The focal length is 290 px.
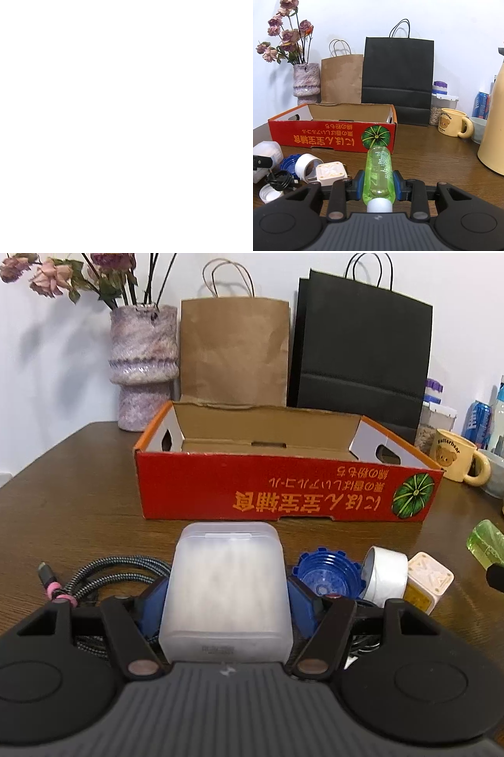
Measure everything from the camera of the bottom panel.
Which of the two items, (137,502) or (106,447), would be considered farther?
(106,447)

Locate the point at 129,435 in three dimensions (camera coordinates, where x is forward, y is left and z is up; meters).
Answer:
(0.478, 0.220, 0.127)

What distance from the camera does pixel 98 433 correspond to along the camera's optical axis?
1.592ft

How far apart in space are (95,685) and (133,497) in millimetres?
274

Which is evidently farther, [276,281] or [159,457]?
[276,281]

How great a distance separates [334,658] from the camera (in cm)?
6.3

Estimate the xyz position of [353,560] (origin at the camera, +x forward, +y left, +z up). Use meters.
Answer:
(0.241, -0.090, -0.048)

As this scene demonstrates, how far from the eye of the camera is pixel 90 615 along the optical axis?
8.0 cm

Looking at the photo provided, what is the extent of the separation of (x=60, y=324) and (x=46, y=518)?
0.528 metres

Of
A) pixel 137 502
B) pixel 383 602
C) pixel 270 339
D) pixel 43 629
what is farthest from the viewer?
pixel 270 339

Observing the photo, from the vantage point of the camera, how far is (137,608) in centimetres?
9.6

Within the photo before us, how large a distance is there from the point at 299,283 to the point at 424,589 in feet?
1.792

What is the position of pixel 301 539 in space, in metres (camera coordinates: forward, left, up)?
(0.262, -0.045, -0.031)

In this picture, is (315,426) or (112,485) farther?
(315,426)

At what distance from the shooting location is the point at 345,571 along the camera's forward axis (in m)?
0.191

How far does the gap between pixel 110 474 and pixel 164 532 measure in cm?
15.3

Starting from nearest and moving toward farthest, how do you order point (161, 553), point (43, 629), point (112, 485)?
point (43, 629), point (161, 553), point (112, 485)

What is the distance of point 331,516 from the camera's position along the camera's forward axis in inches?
11.26

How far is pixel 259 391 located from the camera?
49.8 cm

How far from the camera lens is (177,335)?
479 millimetres

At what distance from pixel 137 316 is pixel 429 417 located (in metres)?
0.569

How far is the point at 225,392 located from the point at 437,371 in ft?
1.668

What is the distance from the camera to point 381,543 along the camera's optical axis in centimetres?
26.8
